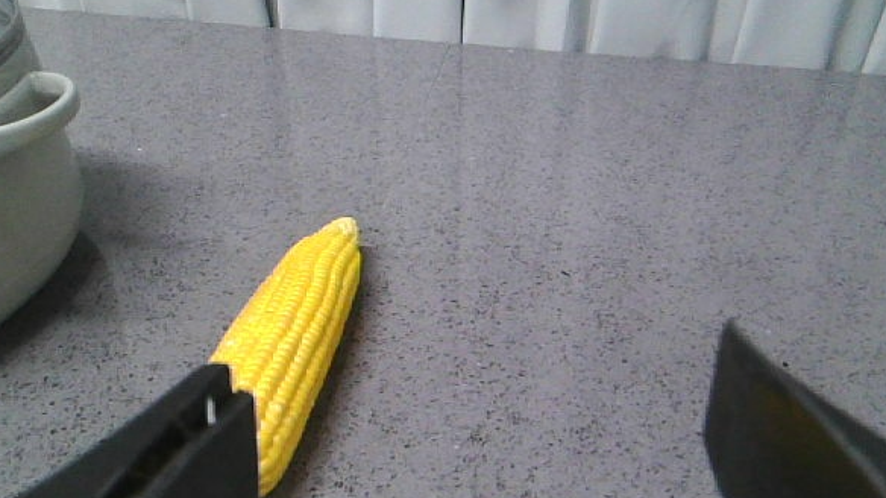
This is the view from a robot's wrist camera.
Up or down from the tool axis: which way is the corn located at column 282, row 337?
Go down.
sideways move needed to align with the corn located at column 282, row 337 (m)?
Something like 0.08 m left.
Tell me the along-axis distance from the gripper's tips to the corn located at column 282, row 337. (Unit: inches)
8 in along the approach axis.
